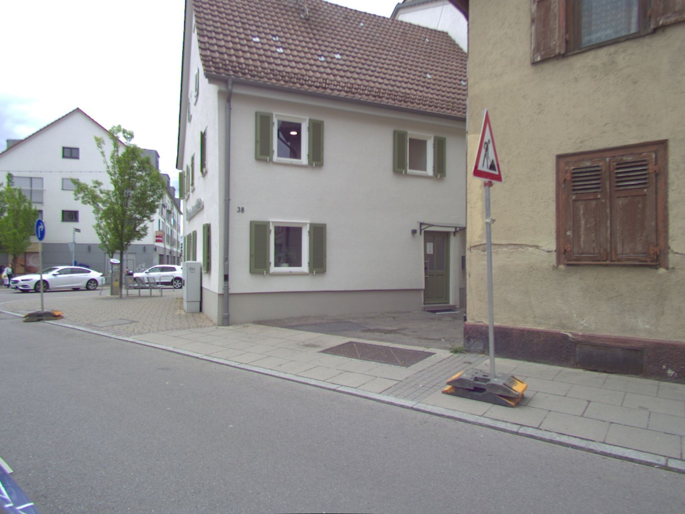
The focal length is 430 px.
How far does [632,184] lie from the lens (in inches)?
210

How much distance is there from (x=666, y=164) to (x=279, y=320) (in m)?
7.60

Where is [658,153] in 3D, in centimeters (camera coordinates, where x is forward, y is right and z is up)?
(516, 372, 119)

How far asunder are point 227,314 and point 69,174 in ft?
120

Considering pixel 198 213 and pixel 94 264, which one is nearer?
pixel 198 213

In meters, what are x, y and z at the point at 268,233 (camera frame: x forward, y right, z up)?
(9.79, -1.72, 0.52)

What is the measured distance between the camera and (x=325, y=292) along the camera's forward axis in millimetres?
10459

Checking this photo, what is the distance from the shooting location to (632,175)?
17.4ft

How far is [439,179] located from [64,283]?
2243 cm

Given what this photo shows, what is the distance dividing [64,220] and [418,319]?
125 ft

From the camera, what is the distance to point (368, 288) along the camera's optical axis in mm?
10979

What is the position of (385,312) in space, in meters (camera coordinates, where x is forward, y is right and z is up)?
(11.23, 1.12, -1.41)

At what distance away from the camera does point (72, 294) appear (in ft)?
80.0

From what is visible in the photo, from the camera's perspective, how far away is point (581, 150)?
5.63 metres

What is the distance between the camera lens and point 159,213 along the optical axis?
60.9ft

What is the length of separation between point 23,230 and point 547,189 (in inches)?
1364

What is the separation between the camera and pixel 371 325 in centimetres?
995

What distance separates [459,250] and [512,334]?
631 cm

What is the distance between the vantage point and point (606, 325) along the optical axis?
547 cm

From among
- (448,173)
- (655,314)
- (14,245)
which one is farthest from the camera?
(14,245)

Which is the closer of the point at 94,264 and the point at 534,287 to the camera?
the point at 534,287

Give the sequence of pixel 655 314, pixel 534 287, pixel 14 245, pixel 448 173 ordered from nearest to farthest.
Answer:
pixel 655 314
pixel 534 287
pixel 448 173
pixel 14 245

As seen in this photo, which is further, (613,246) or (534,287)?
(534,287)
